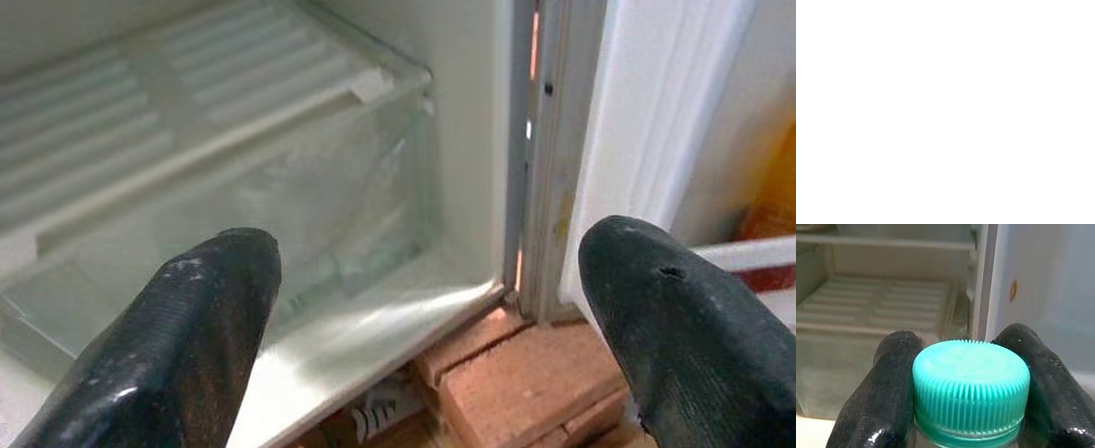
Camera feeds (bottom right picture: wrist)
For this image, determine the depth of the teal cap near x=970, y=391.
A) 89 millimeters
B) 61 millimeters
B

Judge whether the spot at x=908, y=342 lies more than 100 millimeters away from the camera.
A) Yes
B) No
B

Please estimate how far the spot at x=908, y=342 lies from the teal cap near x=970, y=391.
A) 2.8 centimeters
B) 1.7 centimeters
A

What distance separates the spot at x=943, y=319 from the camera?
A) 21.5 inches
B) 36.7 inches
A

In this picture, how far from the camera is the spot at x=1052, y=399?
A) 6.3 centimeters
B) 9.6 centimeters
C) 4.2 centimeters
A

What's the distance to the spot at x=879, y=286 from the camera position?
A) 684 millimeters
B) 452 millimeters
A

